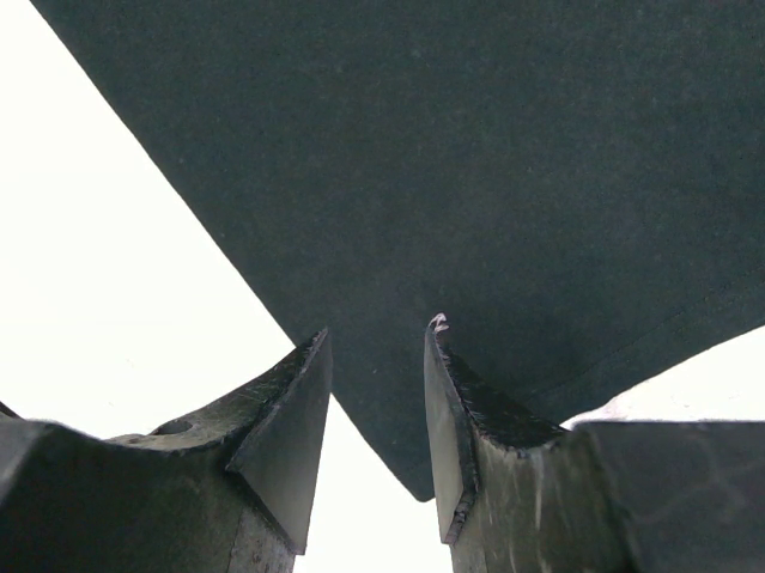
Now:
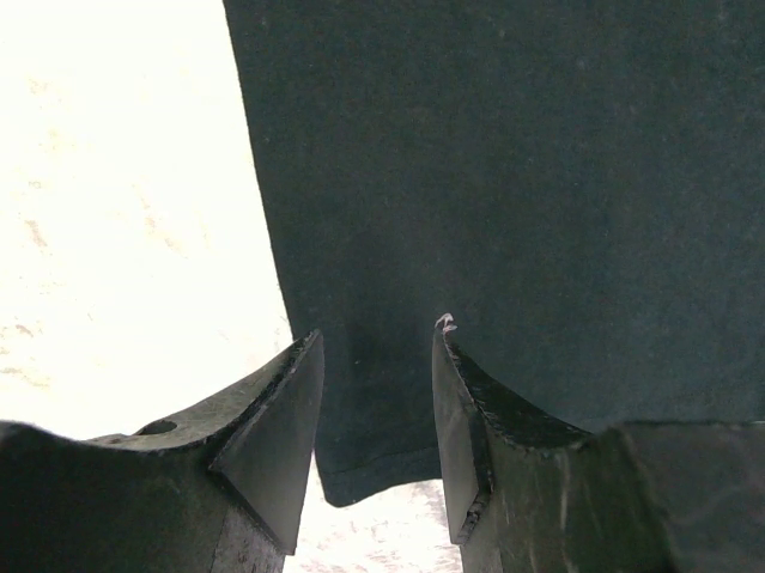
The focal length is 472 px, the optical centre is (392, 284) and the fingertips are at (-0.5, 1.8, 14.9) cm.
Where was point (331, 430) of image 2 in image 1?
[383, 434]
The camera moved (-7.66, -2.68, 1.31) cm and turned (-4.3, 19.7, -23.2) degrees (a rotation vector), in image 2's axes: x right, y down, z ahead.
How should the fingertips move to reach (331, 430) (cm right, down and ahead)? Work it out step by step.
Same point in image 1: (383, 434)
Lens distortion: small
Corrected for the turn = (383, 434) rotated by (4.3, -19.7, 23.2) degrees = (162, 357)
Parallax in x = 162 − 331 = -169 px
Pixels from centre = 162 − 392 = -230 px
Depth = (focal length × move right − pixels from centre × move ahead) ÷ parallax = (472 × (-7.66) − (-230) × 1.31) ÷ (-169) = (-3615.52 − (-301.3)) ÷ (-169) = -3314.22 ÷ (-169) = 19.6 cm
Right of the camera = (x − centre x) × depth ÷ focal length = (331 − 392) × 19.6 ÷ 472 = -2.5 cm
Down from the camera = (y − centre y) × depth ÷ focal length = (430 − 284) × 19.6 ÷ 472 = 6.1 cm
Offset = (right, down, depth) − fingertips = (-2.5, 6.1, 19.6) − (-0.5, 1.8, 14.9) = (-2.0, 4.3, 4.7) cm
Between the fingers? no
